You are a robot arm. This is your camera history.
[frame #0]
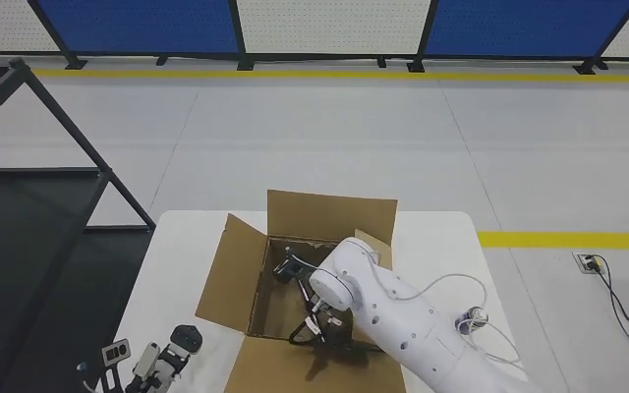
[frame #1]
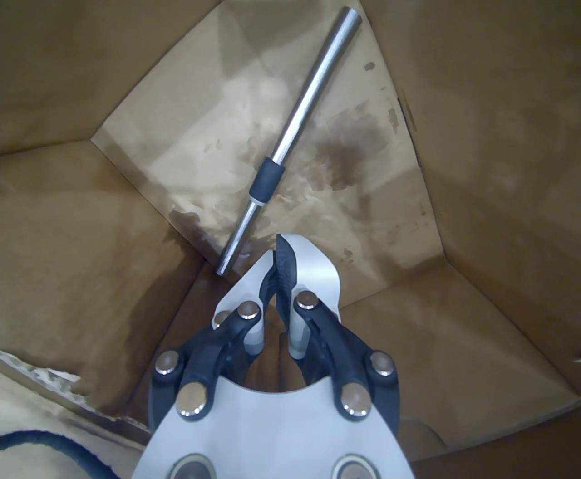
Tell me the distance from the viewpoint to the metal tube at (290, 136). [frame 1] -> The metal tube at (290, 136) sits about 0.162 meters away.
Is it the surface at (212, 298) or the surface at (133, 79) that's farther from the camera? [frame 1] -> The surface at (212, 298) is deeper.
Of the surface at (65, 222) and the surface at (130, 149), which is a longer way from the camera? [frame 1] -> The surface at (130, 149) lies farther out.
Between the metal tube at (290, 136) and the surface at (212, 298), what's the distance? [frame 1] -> Somewhere around 0.160 meters.
